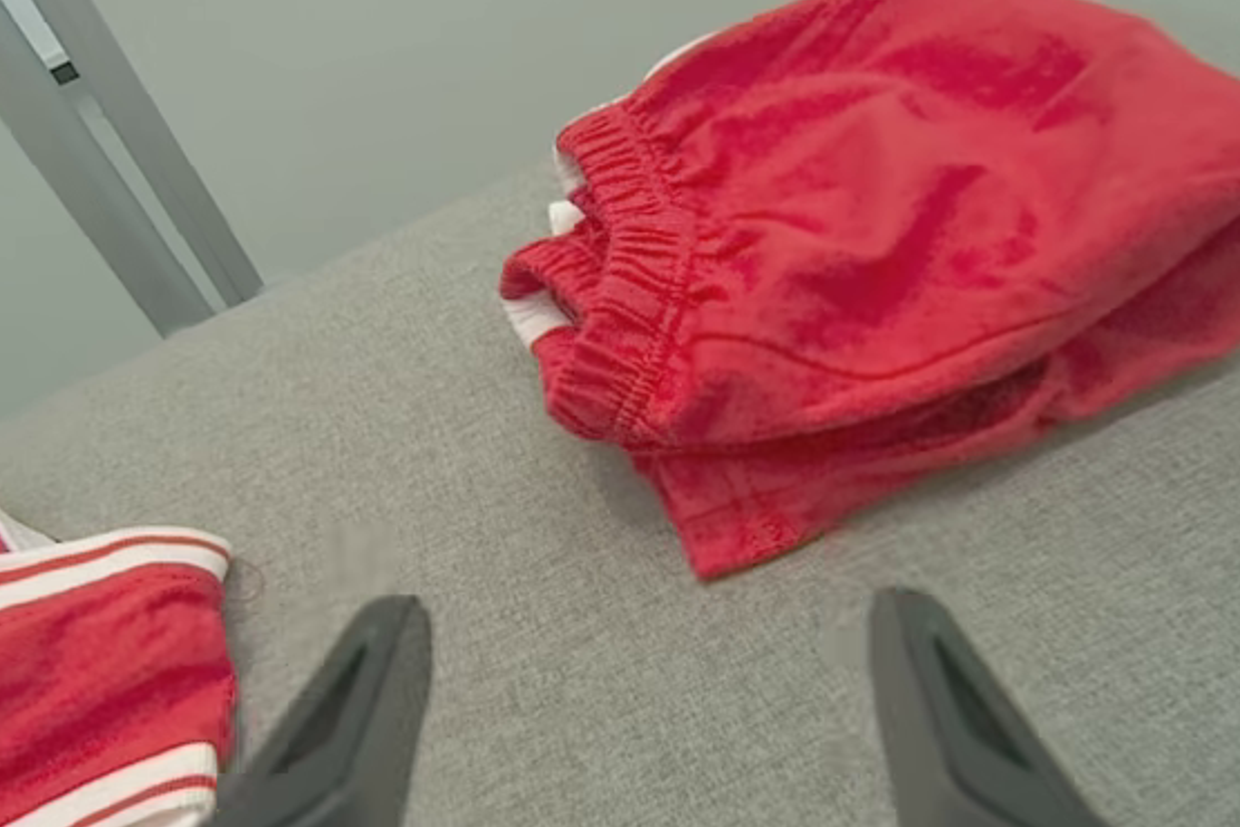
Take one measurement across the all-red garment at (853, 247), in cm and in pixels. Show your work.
True span ≈ 14.6 cm
Edges: (544, 385), (1232, 79)
Span in the image = √((1232 - 544)² + (385 - 79)²) = 753 px
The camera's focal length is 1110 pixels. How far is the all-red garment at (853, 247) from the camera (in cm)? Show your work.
Depth = focal length · true span / span in the image = 1110 · 14.6 / 753 = 21.5 cm
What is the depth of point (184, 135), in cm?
66.9
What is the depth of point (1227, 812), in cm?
16.6
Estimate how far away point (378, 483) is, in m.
0.284
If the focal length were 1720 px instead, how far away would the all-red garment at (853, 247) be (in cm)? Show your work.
Depth = focal length · true span / span in the image = 1720 · 14.6 / 753 = 33.3 cm
